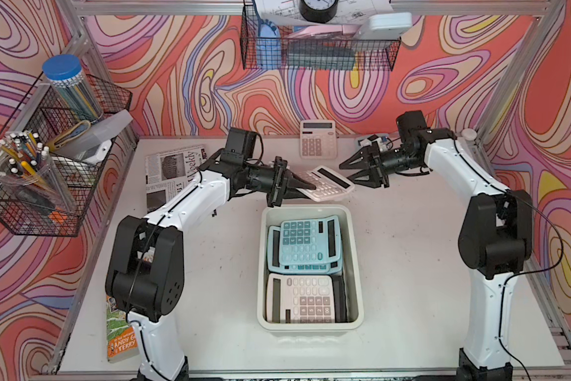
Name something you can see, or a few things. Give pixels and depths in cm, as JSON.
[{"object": "pink calculator behind box", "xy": [290, 297], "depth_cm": 79.8}, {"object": "black calculator", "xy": [339, 288], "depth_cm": 81.3}, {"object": "blue lid pencil jar", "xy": [64, 71], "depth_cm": 70.2}, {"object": "white plastic storage box", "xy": [309, 282], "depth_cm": 82.0}, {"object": "pink calculator", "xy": [321, 134], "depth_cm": 120.4}, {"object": "white stapler in basket", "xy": [93, 148], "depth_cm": 73.7}]
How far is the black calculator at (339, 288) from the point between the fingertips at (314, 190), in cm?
22.5
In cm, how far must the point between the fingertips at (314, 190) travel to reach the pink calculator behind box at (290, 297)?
24.1
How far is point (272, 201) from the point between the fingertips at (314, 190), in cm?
10.4
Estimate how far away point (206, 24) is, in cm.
97.1
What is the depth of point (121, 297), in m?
0.509
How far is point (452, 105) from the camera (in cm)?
117.9
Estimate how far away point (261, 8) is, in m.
0.853
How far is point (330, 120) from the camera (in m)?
1.220
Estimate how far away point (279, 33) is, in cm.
80.9
